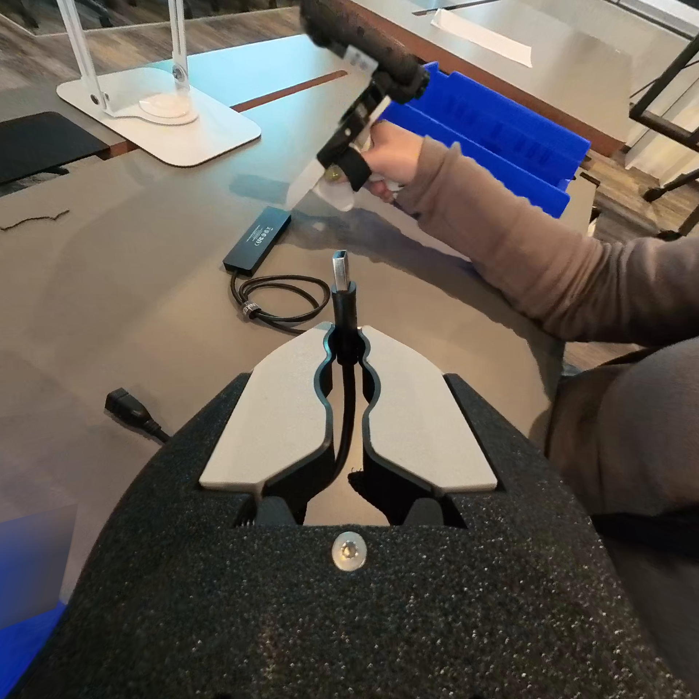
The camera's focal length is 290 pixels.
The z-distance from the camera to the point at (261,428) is 75 mm.
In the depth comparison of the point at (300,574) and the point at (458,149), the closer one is the point at (300,574).
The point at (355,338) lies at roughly 122 mm from the camera.
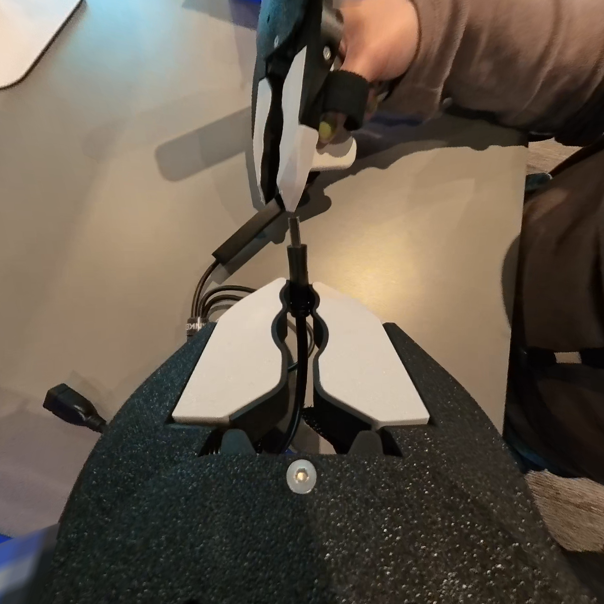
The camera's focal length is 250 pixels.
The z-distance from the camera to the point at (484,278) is 226 mm.
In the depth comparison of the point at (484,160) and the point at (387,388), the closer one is the point at (387,388).
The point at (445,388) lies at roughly 70 mm from the camera.
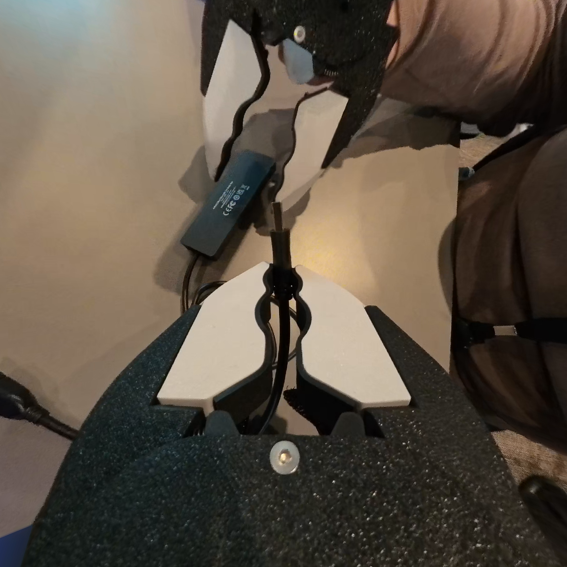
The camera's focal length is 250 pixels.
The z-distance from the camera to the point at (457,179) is 278 mm.
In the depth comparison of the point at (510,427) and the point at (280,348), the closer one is the point at (280,348).
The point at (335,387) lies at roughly 66 mm from the camera.
